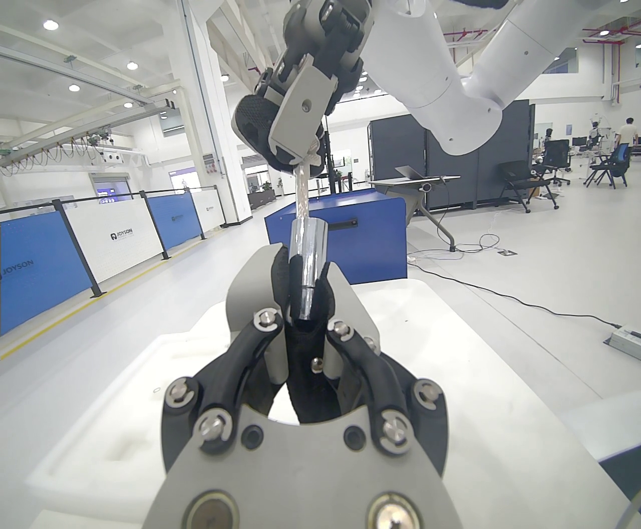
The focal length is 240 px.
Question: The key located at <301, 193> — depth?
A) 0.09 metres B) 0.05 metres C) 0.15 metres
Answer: C

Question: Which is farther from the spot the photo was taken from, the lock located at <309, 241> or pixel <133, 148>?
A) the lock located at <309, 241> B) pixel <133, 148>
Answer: B

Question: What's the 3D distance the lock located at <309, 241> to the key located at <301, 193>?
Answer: 0.04 metres

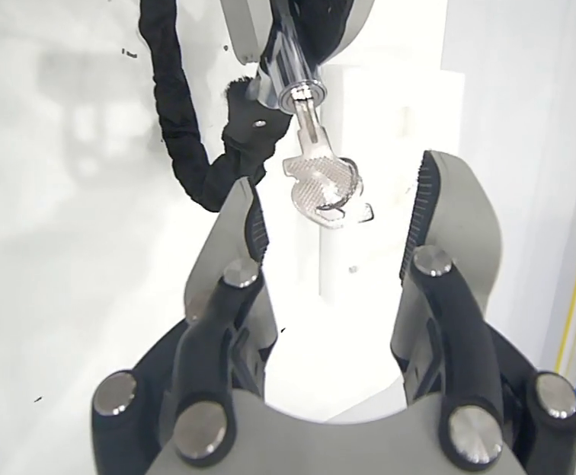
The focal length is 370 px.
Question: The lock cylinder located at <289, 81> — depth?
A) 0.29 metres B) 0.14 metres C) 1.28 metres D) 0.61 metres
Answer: B

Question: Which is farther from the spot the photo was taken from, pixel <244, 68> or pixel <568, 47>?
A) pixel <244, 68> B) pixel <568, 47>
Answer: B

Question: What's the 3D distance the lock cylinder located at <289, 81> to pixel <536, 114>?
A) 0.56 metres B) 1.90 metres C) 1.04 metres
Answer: B

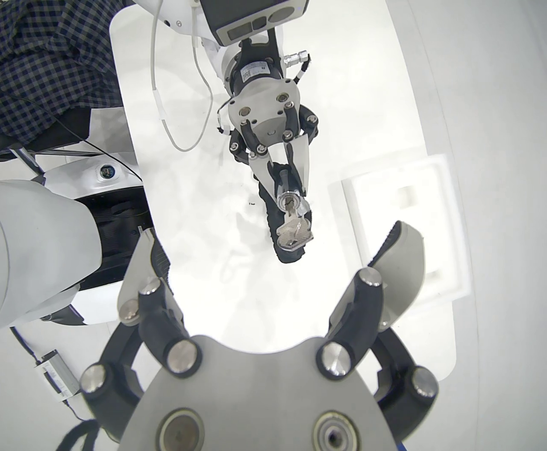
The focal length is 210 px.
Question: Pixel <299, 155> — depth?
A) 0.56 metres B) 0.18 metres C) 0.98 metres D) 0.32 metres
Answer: B

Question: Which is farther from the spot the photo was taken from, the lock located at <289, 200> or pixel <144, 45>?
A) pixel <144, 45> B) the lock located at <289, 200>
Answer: A

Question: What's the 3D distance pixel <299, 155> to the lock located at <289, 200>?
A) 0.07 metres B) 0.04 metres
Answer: B

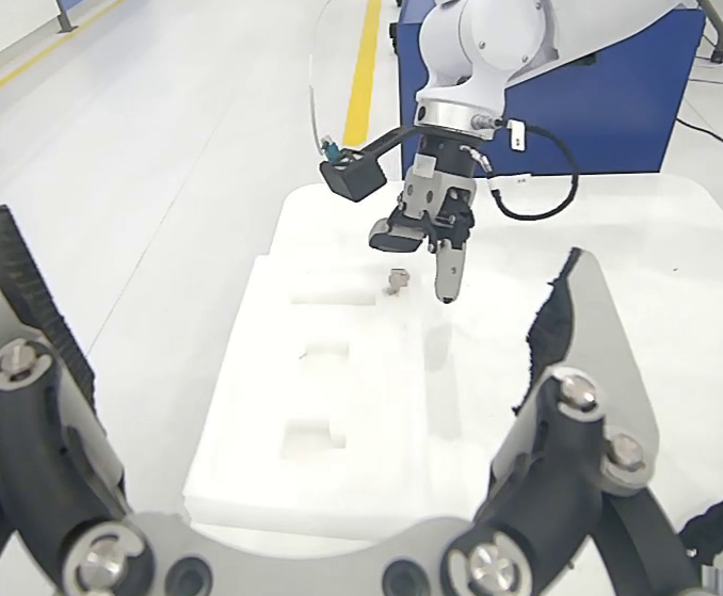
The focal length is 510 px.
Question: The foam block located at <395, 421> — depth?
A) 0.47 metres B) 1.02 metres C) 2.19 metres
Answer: A

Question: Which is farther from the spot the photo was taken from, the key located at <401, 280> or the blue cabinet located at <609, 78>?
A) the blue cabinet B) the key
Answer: A

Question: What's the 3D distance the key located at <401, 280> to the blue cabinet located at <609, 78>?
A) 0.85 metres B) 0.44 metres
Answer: B

